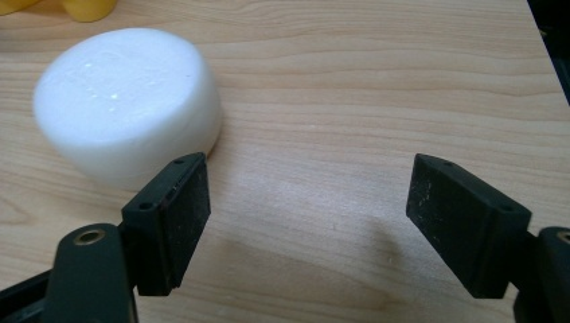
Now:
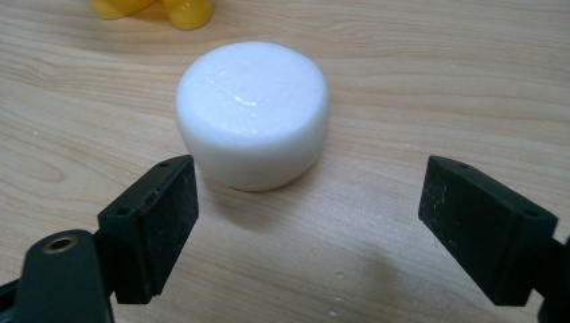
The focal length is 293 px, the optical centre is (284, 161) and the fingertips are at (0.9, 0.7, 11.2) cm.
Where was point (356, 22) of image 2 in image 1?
[269, 1]
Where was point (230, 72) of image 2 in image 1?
[96, 63]
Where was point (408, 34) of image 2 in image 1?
[321, 10]
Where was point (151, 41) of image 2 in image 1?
[46, 36]
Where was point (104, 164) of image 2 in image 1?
out of view
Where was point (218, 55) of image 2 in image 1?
[88, 46]
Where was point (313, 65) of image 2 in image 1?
[192, 48]
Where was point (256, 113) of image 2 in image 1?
[117, 107]
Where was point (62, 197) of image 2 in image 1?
out of view
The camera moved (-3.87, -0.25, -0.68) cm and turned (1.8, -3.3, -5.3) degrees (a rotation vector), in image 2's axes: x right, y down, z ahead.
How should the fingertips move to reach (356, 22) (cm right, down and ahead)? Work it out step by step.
Same point in image 1: (269, 1)
Lens distortion: small
Without the rotation = (269, 1) rotated by (-1.8, 3.3, 5.3) degrees = (300, 13)
Parallax in x = 300 - 356 = -56 px
Pixels from centre = 300 - 284 = 16 px
Depth = (focal length · move right - pixels from centre · move ahead) / parallax = (293 · (-3.87) - 16 · (-0.68)) / (-56) = (-1133.91 - (-10.88)) / (-56) = -1123.03 / (-56) = 20.1 cm
Right of the camera = (x - centre x) · depth / focal length = (356 - 284) · 20.1 / 293 = 4.9 cm
Down from the camera = (y - centre y) · depth / focal length = (22 - 161) · 20.1 / 293 = -9.5 cm
From the fingertips = (right, down, depth) - fingertips = (4.9, -9.5, 20.1) - (0.9, 0.7, 11.2) = (4.0, -10.2, 8.9) cm
If I closed now, would that point be between the fingertips? no
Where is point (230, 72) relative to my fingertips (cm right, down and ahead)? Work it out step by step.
Same point in image 1: (96, 63)
Lens distortion: small
Without the rotation = (96, 63) rotated by (-1.8, 3.3, 5.3) degrees = (130, 61)
Parallax in x = 130 - 230 = -100 px
Pixels from centre = 130 - 284 = -154 px
Depth = (focal length · move right - pixels from centre · move ahead) / parallax = (293 · (-3.87) - (-154) · (-0.68)) / (-100) = (-1133.91 - 104.72) / (-100) = -1238.63 / (-100) = 12.4 cm
Right of the camera = (x - centre x) · depth / focal length = (230 - 284) · 12.4 / 293 = -2.3 cm
Down from the camera = (y - centre y) · depth / focal length = (72 - 161) · 12.4 / 293 = -3.8 cm
From the fingertips = (right, down, depth) - fingertips = (-2.3, -3.8, 12.4) - (0.9, 0.7, 11.2) = (-3.2, -4.5, 1.2) cm
If I closed now, would that point be between the fingertips? no
